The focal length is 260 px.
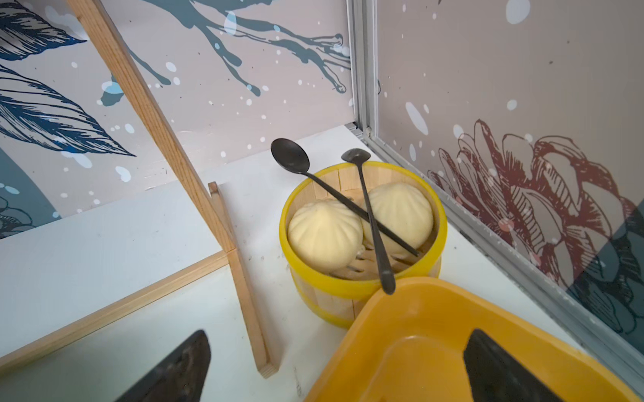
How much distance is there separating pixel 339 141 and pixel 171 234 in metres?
0.305

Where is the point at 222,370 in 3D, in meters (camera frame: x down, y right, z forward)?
(0.138, -0.086, 0.232)

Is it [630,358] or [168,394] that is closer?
[168,394]

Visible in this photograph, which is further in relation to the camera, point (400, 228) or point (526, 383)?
point (400, 228)

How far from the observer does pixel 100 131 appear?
432mm

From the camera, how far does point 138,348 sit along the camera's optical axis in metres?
0.257

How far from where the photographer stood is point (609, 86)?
0.615 feet

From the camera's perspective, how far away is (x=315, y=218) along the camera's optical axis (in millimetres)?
244

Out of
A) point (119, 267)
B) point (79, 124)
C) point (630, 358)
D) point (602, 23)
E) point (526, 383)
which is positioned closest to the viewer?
point (526, 383)

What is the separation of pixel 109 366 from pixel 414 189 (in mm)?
327

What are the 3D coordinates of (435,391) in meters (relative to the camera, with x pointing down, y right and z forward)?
(0.134, 0.086, 0.193)

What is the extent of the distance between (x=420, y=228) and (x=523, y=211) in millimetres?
160

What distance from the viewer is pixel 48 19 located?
0.353 m

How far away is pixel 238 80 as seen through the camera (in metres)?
0.467

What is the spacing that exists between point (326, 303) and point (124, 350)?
0.200 metres

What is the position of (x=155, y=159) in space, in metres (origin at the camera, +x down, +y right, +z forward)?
(-0.069, -0.297, 0.476)

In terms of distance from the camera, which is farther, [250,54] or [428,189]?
[250,54]

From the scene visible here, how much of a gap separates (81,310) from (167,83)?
1.058 feet

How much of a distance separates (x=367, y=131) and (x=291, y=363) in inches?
17.47

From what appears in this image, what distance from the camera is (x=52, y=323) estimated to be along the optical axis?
0.292 metres

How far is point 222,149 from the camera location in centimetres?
50.8

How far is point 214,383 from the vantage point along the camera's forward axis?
0.226 m

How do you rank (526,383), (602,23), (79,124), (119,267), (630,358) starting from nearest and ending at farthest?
(526,383) < (602,23) < (630,358) < (119,267) < (79,124)
